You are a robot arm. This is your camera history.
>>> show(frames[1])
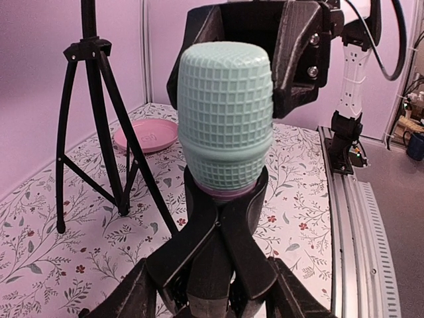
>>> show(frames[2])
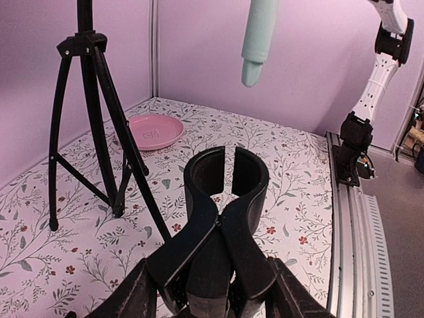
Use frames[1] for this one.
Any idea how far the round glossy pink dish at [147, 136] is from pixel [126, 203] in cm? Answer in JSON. {"estimate_cm": 31.6}
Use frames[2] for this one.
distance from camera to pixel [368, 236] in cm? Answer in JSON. {"estimate_cm": 36.3}
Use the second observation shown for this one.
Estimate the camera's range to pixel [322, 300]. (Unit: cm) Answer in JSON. {"estimate_cm": 26.4}
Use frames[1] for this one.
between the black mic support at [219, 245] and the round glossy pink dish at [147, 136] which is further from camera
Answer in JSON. {"estimate": "round glossy pink dish"}
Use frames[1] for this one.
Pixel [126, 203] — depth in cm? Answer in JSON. {"estimate_cm": 38.5}
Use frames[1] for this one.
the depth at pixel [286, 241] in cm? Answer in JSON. {"estimate_cm": 35.7}
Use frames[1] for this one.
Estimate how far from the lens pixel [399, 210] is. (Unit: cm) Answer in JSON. {"estimate_cm": 40.4}
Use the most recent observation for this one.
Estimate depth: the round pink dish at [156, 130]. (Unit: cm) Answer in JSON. {"estimate_cm": 65.2}
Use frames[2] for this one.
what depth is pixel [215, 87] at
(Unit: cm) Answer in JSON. {"estimate_cm": 84.4}
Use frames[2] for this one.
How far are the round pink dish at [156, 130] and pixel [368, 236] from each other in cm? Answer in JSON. {"estimate_cm": 61.0}
